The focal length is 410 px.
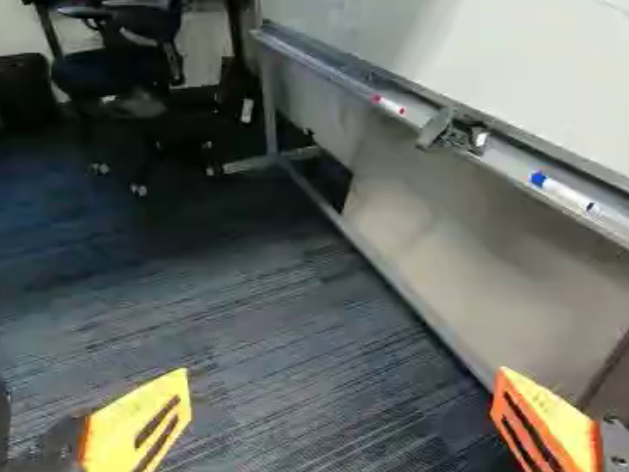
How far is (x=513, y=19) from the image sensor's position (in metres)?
0.741

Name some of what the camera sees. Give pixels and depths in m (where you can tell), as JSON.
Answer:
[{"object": "dark striped carpet", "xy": [266, 305], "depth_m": 1.419}, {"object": "office chair", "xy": [135, 16]}, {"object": "dark waste bin", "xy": [19, 89], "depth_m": 2.608}]

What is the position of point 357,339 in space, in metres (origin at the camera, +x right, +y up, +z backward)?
(0.138, -0.337, -1.284)

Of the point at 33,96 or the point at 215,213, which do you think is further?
the point at 33,96

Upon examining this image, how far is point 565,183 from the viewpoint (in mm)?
689

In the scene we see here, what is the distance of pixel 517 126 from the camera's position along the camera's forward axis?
2.553ft

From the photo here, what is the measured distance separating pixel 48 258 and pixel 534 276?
1.740m

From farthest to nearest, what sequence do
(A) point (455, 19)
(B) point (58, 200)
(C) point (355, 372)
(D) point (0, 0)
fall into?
(D) point (0, 0), (B) point (58, 200), (C) point (355, 372), (A) point (455, 19)

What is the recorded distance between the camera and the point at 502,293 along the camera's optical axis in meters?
1.036

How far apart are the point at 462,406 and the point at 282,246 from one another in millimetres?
951

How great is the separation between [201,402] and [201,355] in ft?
0.568

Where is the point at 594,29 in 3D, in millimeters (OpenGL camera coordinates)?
(412, 302, -617)

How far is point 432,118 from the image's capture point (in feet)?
3.176

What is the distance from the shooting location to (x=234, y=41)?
3.127 metres

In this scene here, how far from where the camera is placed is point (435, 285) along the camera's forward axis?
4.257ft

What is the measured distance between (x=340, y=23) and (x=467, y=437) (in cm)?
123.0

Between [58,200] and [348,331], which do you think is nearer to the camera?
[348,331]

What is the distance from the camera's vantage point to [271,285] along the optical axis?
150.9 cm
